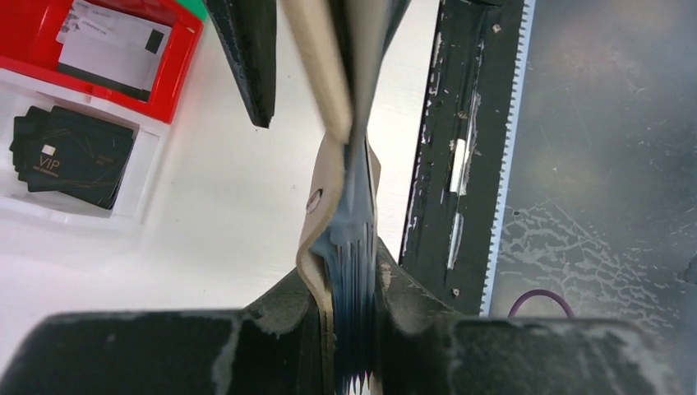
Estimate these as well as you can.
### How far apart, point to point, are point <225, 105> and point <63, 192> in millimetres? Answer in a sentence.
The vector from point <225, 105> to point <63, 192> has a length of 193 mm.

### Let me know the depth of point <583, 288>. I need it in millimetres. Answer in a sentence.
Relative to the camera, point <583, 288> sits at a depth of 481 mm.

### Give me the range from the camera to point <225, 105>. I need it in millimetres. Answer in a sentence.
Seen from the camera, point <225, 105> lies at a depth of 418 mm.

